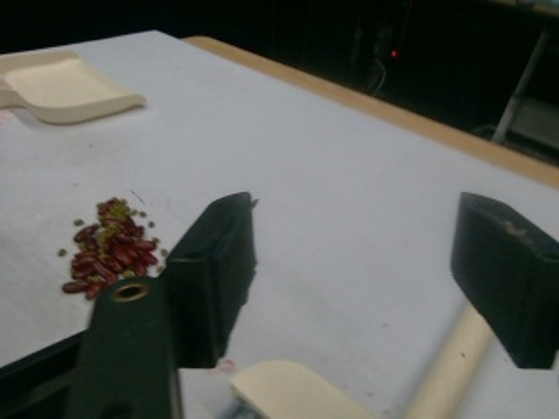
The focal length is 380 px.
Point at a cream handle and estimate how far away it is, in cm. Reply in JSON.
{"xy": [455, 365], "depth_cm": 22.0}
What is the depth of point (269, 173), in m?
0.35
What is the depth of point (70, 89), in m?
0.44
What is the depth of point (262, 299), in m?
0.24
